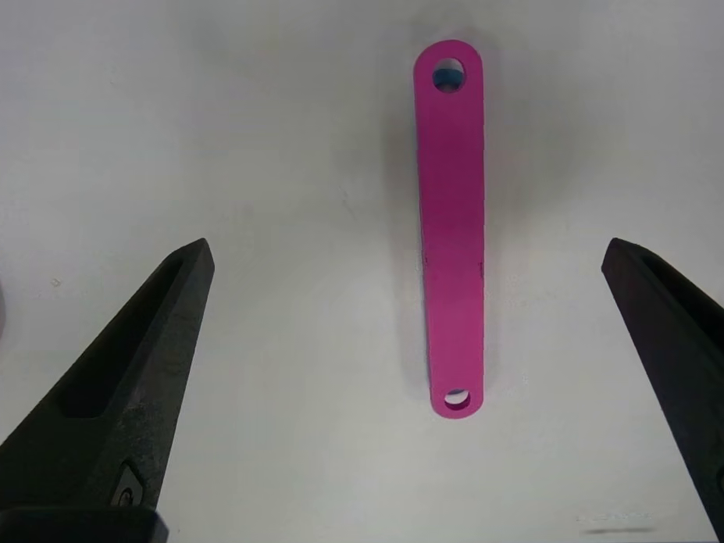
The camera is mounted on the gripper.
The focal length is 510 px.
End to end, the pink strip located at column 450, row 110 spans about 5.1 in.
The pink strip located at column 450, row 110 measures 0.8 in across.
